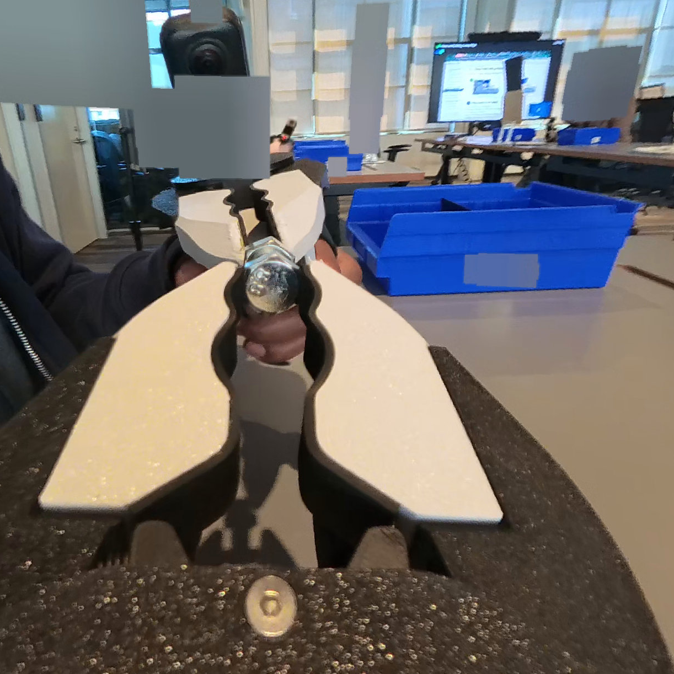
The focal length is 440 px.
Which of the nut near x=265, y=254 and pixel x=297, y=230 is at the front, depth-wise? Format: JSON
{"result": "nut near x=265, y=254"}
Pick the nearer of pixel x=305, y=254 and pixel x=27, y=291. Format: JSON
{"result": "pixel x=305, y=254"}
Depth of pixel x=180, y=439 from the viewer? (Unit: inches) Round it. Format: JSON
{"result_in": 3}
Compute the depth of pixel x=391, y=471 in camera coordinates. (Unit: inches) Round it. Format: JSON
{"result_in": 3}
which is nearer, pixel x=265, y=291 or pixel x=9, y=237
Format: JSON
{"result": "pixel x=265, y=291"}
